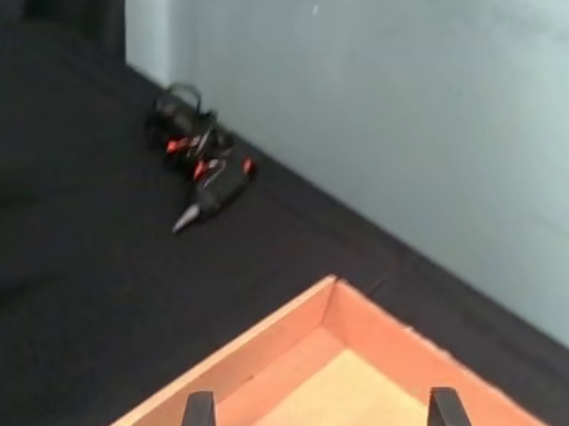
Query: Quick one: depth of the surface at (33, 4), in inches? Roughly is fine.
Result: Depth: 28 inches.
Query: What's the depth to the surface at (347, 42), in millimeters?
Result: I'd say 750 millimeters.
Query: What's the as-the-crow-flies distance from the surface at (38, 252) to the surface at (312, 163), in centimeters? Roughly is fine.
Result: About 57 centimeters, straight-line.
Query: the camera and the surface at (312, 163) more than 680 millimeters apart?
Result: yes
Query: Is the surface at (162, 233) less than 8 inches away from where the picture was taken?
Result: no
